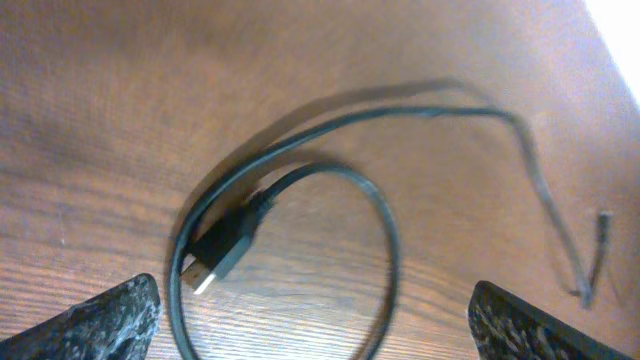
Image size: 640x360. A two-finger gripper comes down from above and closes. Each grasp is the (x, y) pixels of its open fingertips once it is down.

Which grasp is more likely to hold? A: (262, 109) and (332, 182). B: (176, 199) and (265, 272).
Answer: B

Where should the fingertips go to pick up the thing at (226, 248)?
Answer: [[207, 200], [262, 248]]

